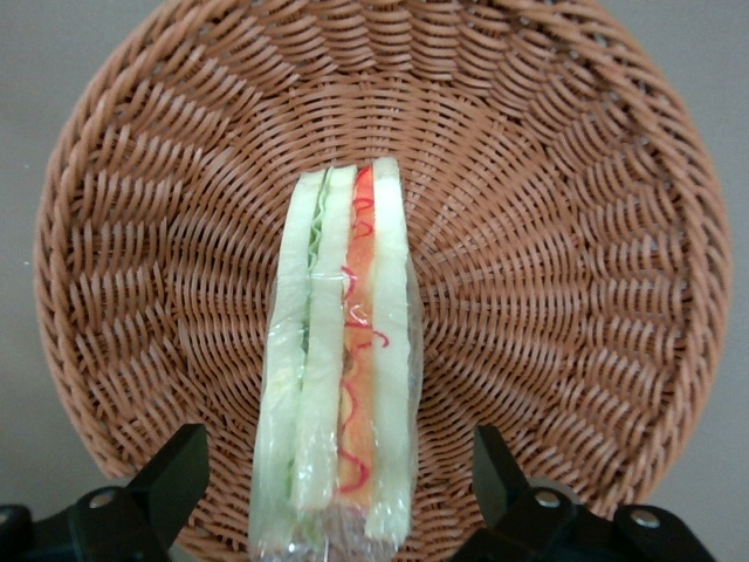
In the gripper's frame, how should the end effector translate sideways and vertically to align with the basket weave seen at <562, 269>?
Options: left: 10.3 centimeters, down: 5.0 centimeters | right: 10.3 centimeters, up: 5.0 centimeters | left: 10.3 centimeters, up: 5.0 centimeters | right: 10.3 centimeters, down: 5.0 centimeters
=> right: 10.3 centimeters, up: 5.0 centimeters
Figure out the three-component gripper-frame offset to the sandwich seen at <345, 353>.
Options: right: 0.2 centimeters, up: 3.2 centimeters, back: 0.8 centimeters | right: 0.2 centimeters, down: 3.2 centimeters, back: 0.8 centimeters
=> right: 0.2 centimeters, up: 3.2 centimeters, back: 0.8 centimeters
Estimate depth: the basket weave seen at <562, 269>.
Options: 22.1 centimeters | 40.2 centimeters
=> 22.1 centimeters
